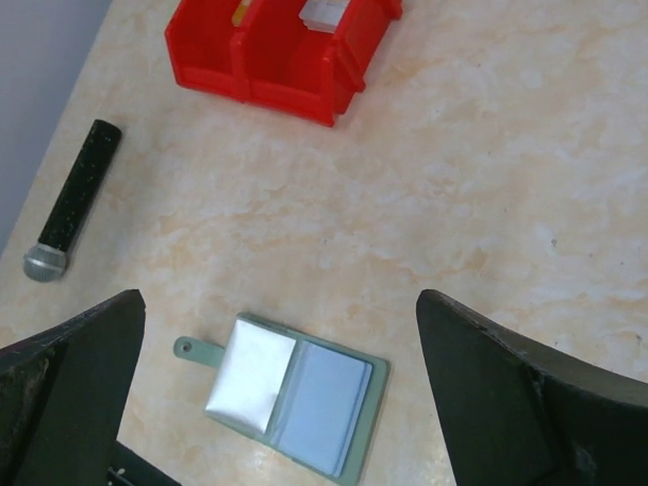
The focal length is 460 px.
how far forward must the claw go to be level with the red bin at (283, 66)
(Unit: meters) Tell me briefly. Roughly 0.405 m.
